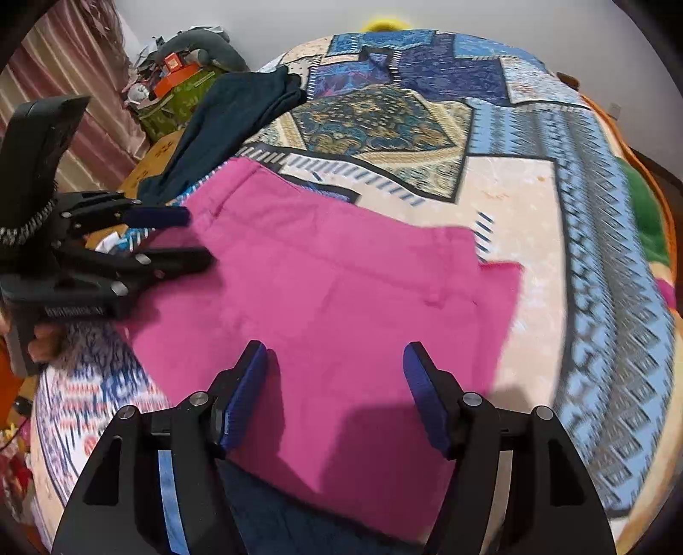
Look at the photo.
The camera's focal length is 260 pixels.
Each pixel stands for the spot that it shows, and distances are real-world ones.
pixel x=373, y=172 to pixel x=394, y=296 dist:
125 millimeters.
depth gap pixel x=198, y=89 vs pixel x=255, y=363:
962 millimeters.
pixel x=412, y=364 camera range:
99 millimeters.
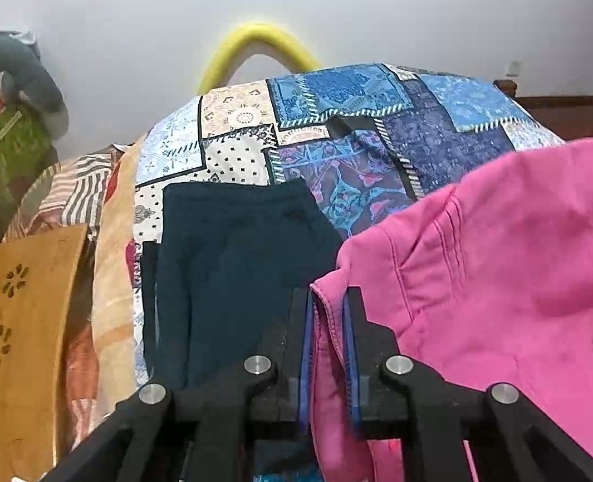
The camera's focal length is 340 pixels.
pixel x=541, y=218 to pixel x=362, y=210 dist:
312 millimeters.
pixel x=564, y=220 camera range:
144 millimeters.
